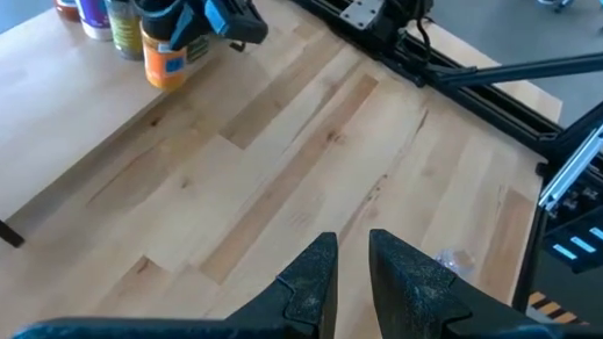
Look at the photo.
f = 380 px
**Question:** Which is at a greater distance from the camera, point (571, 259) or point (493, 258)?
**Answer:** point (571, 259)

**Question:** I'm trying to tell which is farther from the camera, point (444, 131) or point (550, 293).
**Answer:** point (550, 293)

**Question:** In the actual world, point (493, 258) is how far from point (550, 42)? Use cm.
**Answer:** 253.4 centimetres

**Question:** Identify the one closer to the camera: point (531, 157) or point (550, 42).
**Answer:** point (531, 157)

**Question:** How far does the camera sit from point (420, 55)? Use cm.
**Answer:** 68.8 centimetres

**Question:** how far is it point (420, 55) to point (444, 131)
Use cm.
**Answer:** 16.5 centimetres

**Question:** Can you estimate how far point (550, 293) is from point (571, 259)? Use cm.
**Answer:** 78.7 centimetres

